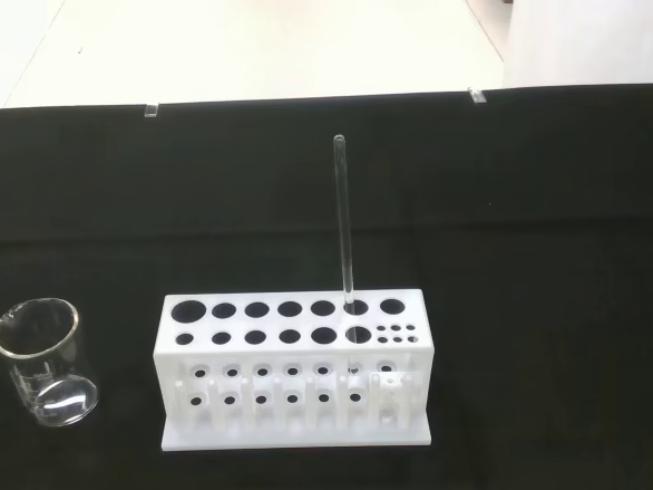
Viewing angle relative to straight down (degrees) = 51
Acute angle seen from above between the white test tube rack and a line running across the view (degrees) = 2
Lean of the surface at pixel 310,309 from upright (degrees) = 88
